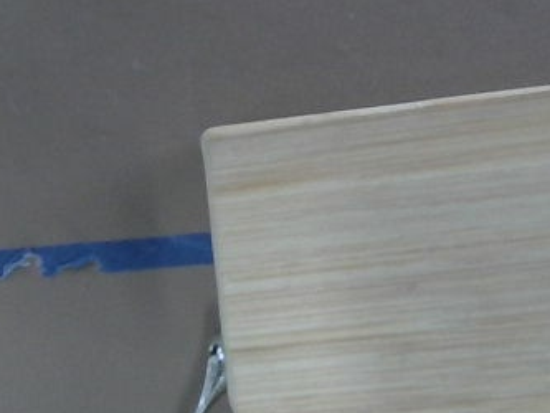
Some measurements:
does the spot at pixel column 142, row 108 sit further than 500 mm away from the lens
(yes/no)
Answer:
no
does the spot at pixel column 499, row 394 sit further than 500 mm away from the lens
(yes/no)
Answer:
no
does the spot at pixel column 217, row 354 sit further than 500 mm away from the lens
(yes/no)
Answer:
no
